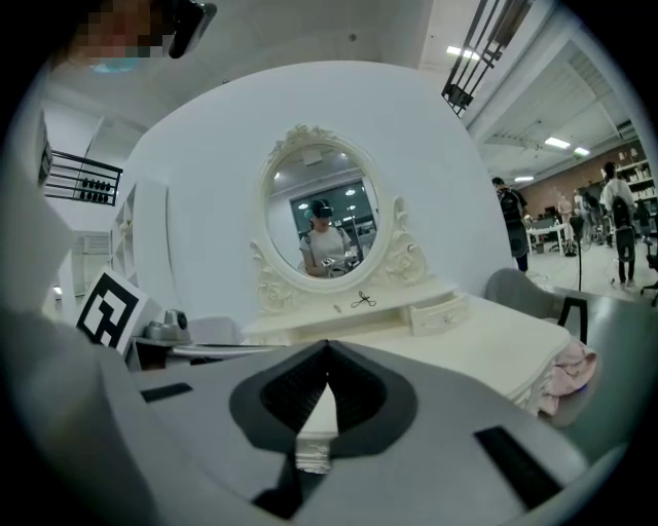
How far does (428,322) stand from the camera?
0.339 m

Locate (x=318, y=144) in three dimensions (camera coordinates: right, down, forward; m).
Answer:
(-0.055, -0.505, 0.564)

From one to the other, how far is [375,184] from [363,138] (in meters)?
0.228

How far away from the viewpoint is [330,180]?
58.8cm

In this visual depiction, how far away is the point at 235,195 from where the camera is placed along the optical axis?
25.35 inches

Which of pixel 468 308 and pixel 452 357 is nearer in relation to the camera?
pixel 452 357

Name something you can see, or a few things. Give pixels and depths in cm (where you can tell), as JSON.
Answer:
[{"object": "small shelf drawer", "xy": [437, 314], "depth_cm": 33.1}, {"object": "oval mirror", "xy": [323, 231]}, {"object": "pink cloth", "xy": [569, 371]}, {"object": "black eyelash curler", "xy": [360, 301], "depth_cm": 50.0}, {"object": "pink stick", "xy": [336, 307], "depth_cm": 52.0}]

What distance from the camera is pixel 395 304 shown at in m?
0.409

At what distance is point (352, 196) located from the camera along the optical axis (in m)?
0.578

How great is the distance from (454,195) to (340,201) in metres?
0.478

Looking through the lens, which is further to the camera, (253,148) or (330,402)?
(253,148)

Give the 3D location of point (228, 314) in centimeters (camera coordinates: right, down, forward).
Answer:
(-52.2, 26.7, 68.5)

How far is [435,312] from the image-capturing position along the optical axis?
33.3cm

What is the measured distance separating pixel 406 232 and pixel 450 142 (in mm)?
529

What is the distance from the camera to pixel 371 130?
53.2 cm

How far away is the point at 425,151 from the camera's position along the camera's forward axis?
20.19 inches

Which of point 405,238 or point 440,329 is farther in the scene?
point 405,238

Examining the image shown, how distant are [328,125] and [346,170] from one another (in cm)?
24.0
